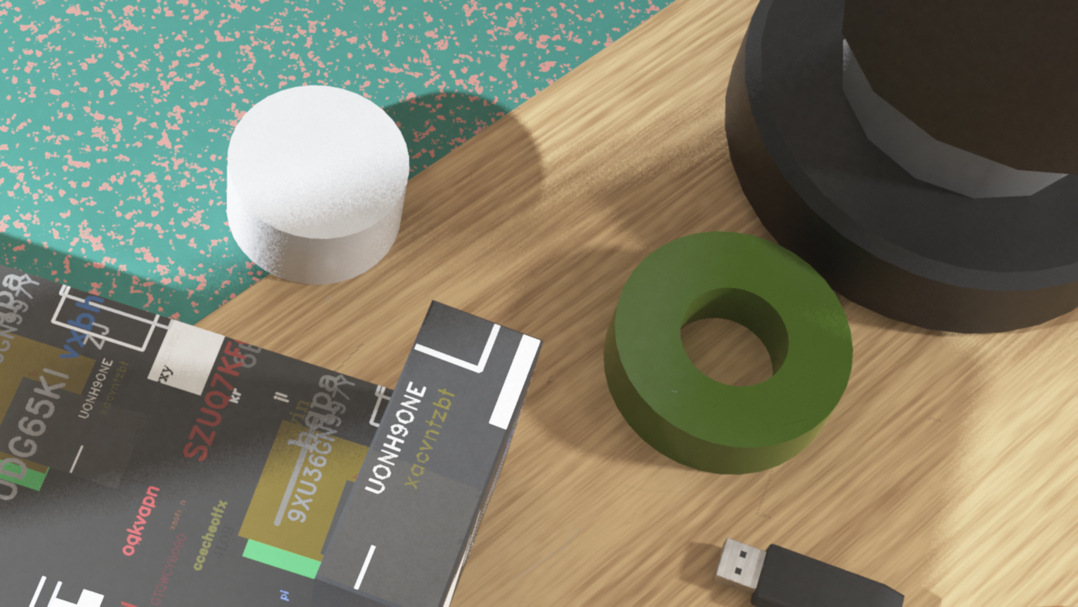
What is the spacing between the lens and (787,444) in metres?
0.56

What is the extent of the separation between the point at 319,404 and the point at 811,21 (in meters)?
0.20

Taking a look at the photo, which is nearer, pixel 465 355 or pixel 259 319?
pixel 465 355

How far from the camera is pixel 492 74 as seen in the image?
2.068 feet

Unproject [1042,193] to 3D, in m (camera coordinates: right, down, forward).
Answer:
(0.150, -0.033, 0.596)

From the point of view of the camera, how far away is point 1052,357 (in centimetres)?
61.0

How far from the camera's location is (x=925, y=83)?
528 millimetres

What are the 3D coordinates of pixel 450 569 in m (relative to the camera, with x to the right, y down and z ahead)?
(-0.021, 0.062, 0.466)

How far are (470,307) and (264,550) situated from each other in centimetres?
10.6

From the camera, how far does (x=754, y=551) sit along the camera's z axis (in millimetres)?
558

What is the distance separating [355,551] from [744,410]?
0.14 meters

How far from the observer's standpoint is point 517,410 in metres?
0.50

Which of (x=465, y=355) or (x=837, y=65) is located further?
(x=837, y=65)

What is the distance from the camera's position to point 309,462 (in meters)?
0.53

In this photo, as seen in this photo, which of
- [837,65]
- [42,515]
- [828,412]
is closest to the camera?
[42,515]

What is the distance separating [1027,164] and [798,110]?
0.08 meters

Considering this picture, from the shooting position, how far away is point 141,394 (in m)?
0.54

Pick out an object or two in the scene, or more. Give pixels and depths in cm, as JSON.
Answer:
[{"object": "cap", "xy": [316, 184], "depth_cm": 57.0}]
